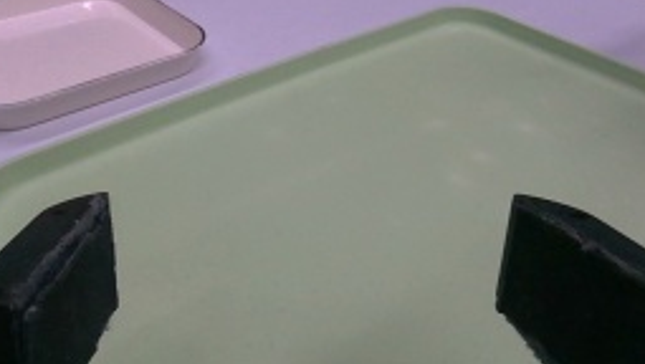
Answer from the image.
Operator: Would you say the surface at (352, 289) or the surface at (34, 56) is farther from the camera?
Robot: The surface at (34, 56)
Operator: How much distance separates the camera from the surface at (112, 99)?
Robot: 30.9cm
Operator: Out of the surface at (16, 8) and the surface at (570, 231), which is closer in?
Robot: The surface at (570, 231)
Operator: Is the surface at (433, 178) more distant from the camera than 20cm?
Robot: Yes
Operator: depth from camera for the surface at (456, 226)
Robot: 25.5cm
